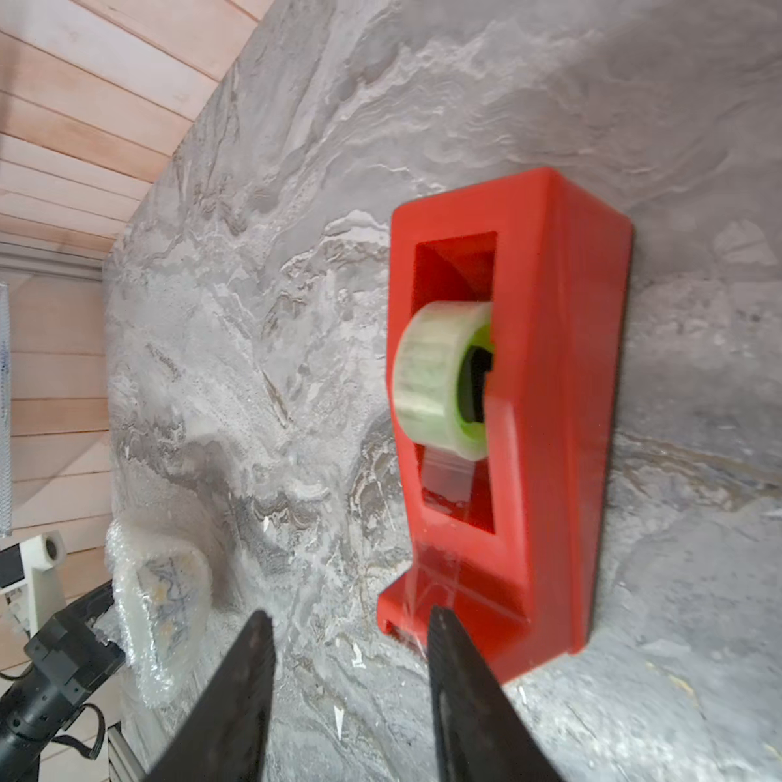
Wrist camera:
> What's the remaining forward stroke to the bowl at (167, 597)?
0.160 m
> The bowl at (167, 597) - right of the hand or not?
no
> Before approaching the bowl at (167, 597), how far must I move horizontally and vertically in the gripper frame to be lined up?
left: 0.144 m, then down: 0.186 m
